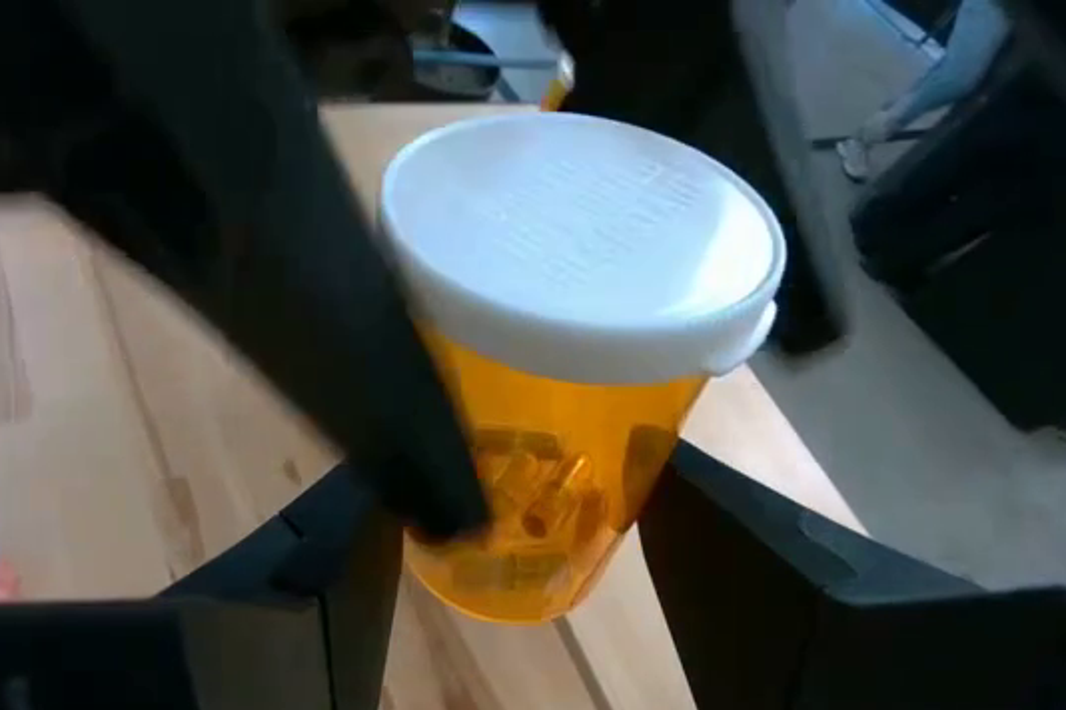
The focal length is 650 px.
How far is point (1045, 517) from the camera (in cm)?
196.6
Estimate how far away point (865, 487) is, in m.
1.791
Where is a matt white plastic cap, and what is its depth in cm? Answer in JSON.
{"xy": [585, 240], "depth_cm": 6.4}
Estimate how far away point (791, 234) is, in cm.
9.6
